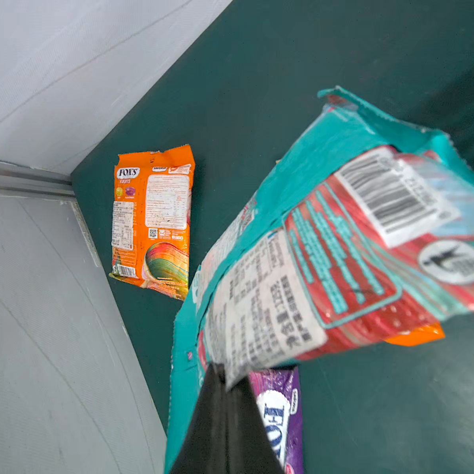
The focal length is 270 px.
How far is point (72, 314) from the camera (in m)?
0.37
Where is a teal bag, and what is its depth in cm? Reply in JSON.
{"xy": [365, 246], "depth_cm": 6.3}
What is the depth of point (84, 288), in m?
0.40
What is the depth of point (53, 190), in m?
0.41
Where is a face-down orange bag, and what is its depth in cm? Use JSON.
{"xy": [153, 221], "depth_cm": 33.2}
